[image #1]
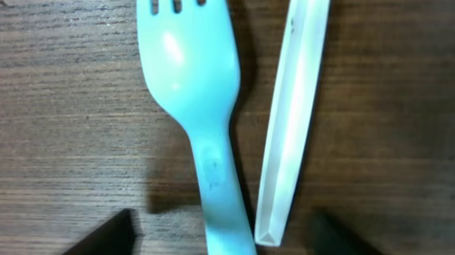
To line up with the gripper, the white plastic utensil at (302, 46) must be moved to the left in this image.
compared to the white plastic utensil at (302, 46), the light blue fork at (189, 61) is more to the left in this shot.
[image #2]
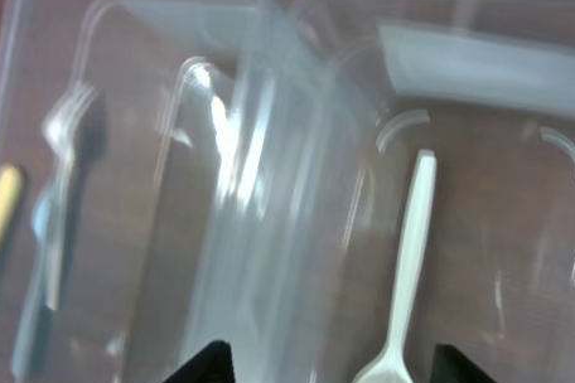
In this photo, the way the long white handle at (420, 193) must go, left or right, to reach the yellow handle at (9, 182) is left.
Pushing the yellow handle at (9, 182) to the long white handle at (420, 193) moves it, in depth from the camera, closer
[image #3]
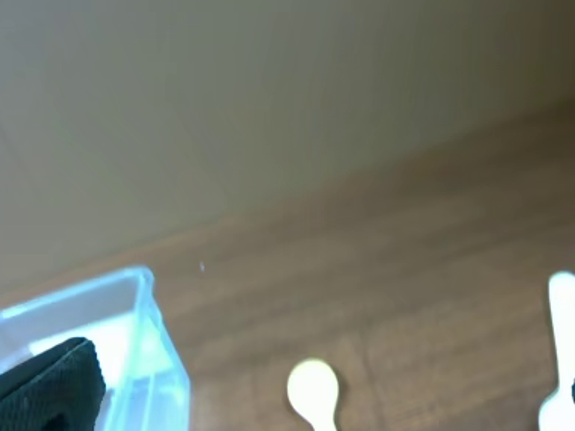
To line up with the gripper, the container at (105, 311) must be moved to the right in this image.
